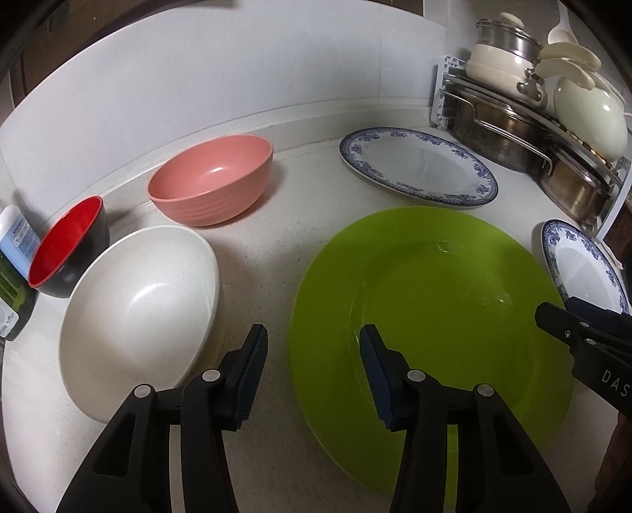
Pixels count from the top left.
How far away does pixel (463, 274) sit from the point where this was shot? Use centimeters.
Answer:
15.6 centimetres
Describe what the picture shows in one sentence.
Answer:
Black gripper fingers reach over a white counter holding several bowls and plates, with pots on a rack at the upper right and bottles at the left edge.
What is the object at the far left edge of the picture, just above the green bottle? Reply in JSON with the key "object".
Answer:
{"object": "white and blue bottle"}
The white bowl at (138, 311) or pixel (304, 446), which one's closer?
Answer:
Pixel (304, 446)
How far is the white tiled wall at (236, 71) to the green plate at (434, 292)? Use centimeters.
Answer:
30.9 centimetres
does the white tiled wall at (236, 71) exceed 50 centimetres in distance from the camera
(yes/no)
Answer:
No
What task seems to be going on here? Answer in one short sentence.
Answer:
A gripper seems to be handling or sorting dishes on a counter.
